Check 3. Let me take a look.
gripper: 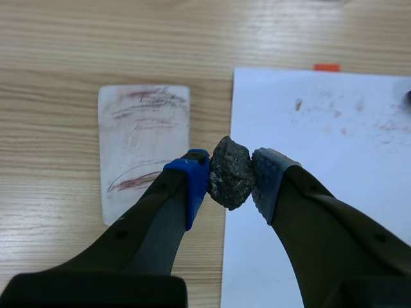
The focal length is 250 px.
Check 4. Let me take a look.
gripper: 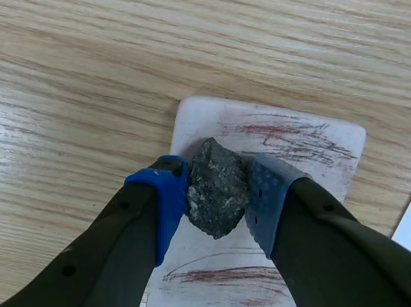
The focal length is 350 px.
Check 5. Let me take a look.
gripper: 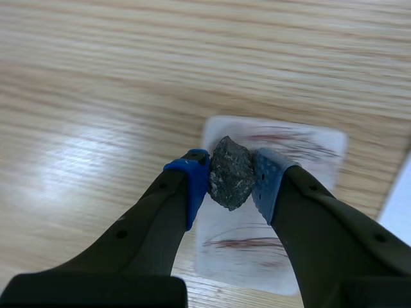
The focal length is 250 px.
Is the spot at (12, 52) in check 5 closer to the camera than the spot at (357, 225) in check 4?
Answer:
No.
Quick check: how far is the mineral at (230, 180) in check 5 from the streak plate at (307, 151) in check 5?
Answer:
4.0 centimetres.
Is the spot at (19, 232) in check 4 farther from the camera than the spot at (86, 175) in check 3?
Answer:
No.
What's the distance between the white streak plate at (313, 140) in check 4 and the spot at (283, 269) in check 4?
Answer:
4.4 centimetres.
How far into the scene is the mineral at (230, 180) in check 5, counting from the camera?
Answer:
12.9 centimetres.
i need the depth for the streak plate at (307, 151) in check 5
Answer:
11.5 centimetres.
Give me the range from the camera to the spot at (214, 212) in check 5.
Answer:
13.5 centimetres.
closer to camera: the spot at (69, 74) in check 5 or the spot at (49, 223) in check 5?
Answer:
The spot at (69, 74) in check 5.
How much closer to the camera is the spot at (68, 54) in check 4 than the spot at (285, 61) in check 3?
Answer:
6.9 centimetres.
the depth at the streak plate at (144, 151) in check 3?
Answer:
18.0 centimetres.
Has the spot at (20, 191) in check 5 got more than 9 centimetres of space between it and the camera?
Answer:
Yes.
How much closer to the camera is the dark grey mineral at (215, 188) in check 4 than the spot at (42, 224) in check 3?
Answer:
7.3 centimetres.
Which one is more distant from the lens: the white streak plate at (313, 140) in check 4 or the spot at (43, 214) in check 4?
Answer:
The spot at (43, 214) in check 4.
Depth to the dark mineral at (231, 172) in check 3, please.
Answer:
12.1 centimetres.
